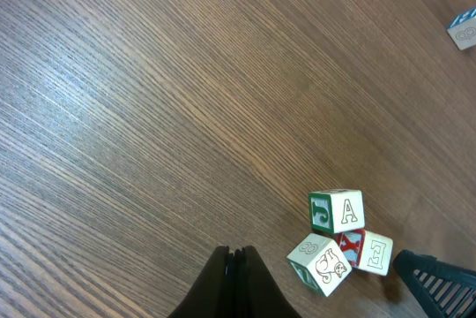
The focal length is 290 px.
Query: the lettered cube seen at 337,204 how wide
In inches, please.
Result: approximately 1.6 inches
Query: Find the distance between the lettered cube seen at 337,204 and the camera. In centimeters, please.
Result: approximately 21.5 centimeters
